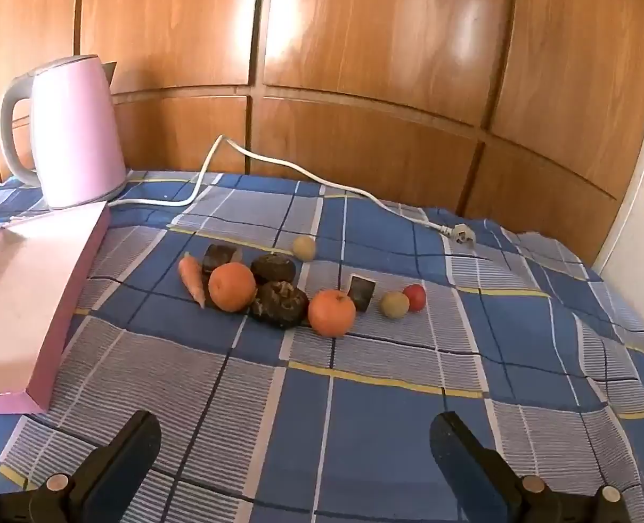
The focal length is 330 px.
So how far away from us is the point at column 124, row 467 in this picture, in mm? The point at column 124, row 467 sits 65mm from the camera.
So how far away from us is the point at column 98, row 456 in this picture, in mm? The point at column 98, row 456 sits 62mm from the camera.
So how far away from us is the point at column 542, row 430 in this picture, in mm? The point at column 542, row 430 sits 207mm from the camera.
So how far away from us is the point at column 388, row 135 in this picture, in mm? The point at column 388, row 135 sits 511mm from the camera.
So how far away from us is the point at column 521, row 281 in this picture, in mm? The point at column 521, row 281 sits 357mm from the camera.
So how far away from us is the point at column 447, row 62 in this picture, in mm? The point at column 447, row 62 sits 431mm from the camera.
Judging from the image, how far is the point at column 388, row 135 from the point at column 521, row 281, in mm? Taking depth into account, the point at column 388, row 135 and the point at column 521, row 281 are 307mm apart.
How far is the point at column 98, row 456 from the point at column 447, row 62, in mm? The straight-line distance between the point at column 98, row 456 and the point at column 447, row 62 is 591mm.
